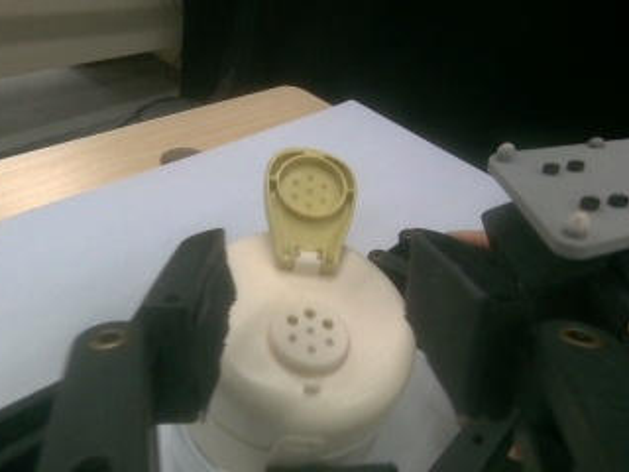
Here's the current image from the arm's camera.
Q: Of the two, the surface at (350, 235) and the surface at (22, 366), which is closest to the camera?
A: the surface at (22, 366)
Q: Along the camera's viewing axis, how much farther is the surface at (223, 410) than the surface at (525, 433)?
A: roughly 0.052 meters
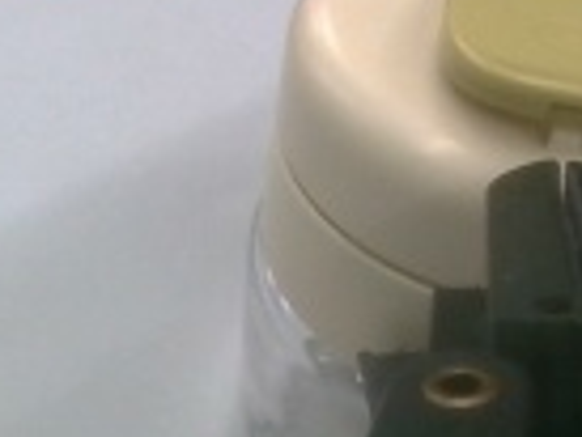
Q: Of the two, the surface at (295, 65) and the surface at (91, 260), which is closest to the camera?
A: the surface at (295, 65)
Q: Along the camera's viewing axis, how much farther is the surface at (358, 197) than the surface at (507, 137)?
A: roughly 0.026 meters
